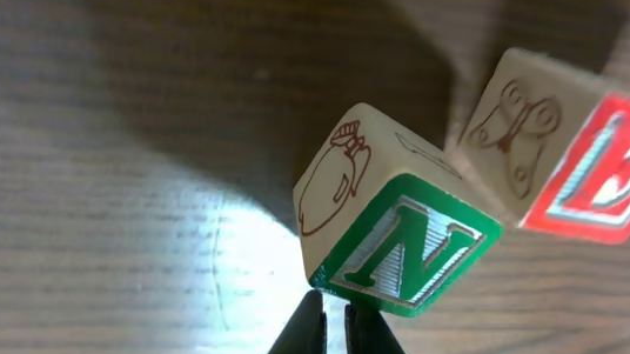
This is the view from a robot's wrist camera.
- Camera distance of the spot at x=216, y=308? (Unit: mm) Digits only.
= 115
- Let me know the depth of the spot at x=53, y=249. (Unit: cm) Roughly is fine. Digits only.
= 10
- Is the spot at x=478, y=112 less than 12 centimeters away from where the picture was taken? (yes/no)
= yes
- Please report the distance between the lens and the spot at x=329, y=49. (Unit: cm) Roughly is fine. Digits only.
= 8
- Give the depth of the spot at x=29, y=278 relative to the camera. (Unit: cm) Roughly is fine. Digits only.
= 10
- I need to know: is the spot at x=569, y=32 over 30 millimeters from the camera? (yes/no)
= yes
